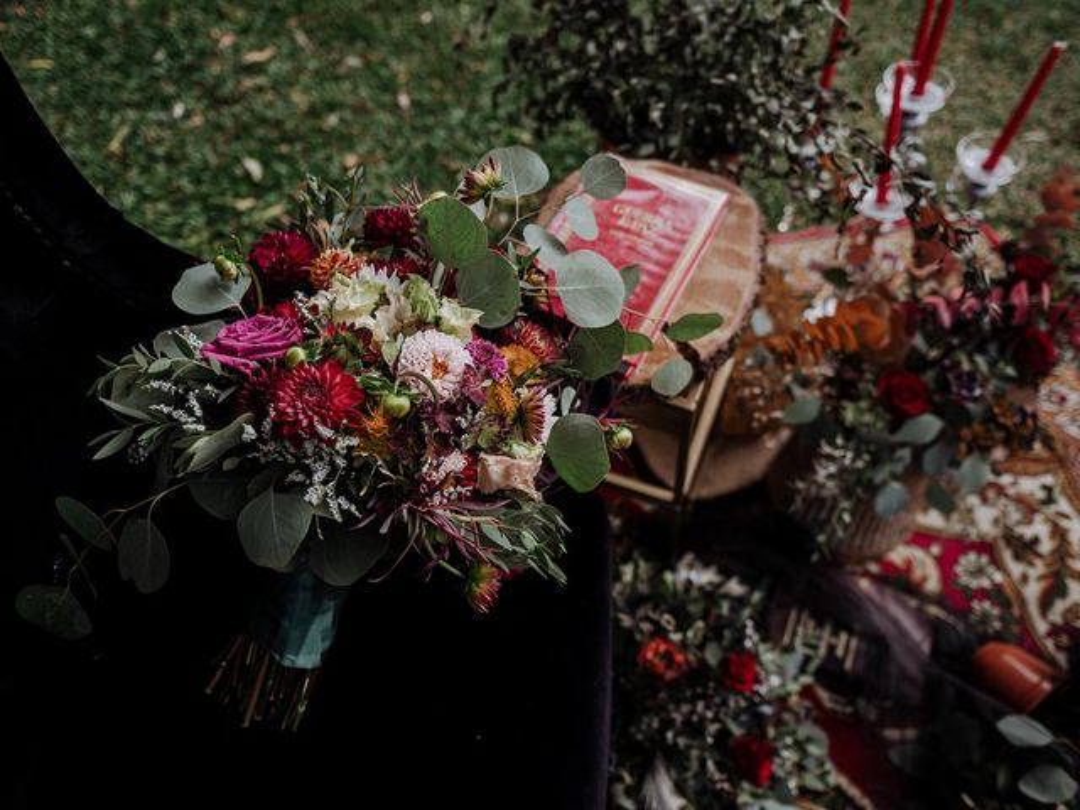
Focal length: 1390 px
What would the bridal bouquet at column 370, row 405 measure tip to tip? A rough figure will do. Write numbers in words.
two feet
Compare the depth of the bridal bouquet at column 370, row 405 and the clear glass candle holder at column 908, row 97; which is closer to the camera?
the bridal bouquet
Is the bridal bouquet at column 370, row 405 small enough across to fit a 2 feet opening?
yes
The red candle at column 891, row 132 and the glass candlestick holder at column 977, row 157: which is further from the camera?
the glass candlestick holder
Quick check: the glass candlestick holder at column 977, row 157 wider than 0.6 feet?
no
